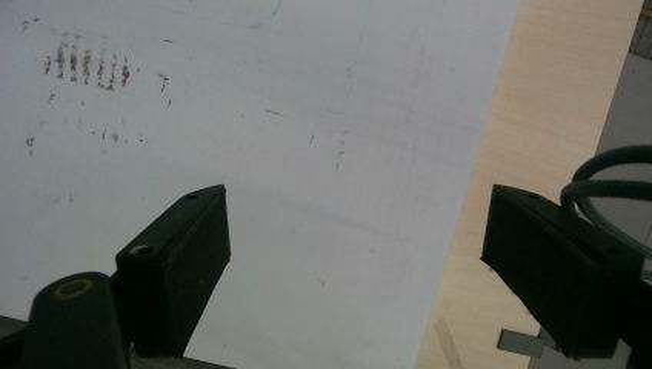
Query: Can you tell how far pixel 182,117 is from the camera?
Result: 0.287 m.
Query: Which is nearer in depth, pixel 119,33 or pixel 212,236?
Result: Pixel 212,236.
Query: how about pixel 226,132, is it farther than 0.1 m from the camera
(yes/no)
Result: Yes.
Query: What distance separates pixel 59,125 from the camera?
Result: 0.288 m.
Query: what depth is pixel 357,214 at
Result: 0.294 m.
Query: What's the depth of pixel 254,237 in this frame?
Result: 0.297 m.
